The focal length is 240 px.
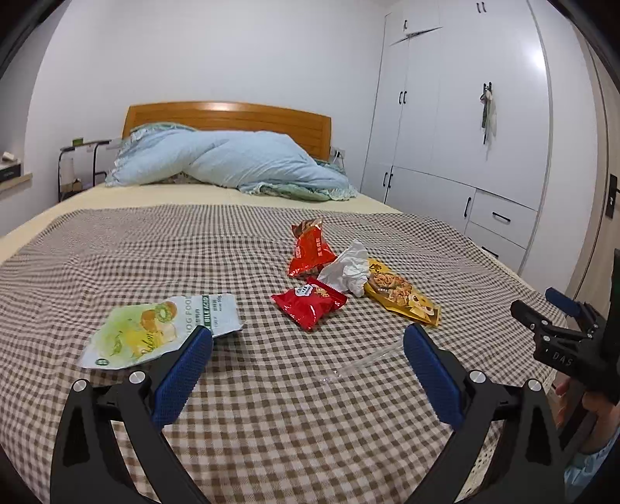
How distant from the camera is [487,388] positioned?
2.11 inches

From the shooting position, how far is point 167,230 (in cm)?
49.6

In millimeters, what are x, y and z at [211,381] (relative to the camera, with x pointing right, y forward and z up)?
(-84, 181, -108)

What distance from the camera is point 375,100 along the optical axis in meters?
1.912

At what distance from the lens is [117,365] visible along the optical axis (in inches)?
5.59

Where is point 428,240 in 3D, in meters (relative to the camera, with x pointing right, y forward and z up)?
(0.417, 0.736, 0.069)

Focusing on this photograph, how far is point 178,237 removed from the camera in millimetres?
467

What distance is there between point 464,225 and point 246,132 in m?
1.377

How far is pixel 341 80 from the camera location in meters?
1.745

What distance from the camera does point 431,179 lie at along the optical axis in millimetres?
1420

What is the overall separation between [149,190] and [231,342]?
1.089 m

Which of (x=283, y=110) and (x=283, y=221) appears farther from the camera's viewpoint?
(x=283, y=110)

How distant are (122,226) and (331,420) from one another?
639mm

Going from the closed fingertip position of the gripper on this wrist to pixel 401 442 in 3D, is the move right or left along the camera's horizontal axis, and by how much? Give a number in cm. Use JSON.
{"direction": "right", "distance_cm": 8.0}

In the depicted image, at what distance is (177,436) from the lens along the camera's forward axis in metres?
0.122

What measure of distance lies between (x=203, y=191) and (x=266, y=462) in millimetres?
1079

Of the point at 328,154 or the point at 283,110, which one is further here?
the point at 328,154

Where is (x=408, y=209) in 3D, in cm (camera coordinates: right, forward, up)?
(77.3, 166.8, 39.0)

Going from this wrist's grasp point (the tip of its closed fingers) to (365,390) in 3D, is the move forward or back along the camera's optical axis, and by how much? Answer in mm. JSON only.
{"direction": "forward", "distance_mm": 70}

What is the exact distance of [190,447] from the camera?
0.387ft

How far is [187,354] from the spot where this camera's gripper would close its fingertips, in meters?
0.068

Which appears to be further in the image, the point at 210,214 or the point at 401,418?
the point at 210,214

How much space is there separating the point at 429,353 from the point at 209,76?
220.8 centimetres

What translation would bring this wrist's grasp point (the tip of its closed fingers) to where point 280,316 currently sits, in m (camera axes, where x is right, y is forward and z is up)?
(-0.032, 0.163, -0.035)

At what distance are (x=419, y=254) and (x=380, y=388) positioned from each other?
18.10 inches

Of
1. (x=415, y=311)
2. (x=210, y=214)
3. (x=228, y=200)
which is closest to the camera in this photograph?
(x=415, y=311)

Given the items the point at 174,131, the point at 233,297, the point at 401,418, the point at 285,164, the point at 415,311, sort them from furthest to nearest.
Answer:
the point at 174,131
the point at 285,164
the point at 415,311
the point at 233,297
the point at 401,418
